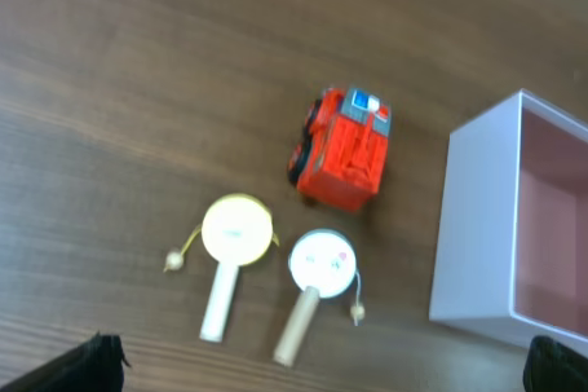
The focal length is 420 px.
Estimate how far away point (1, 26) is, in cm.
28.8
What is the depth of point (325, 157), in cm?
28.9
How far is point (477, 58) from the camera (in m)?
0.485
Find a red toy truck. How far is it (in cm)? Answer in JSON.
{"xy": [339, 159], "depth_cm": 29.2}
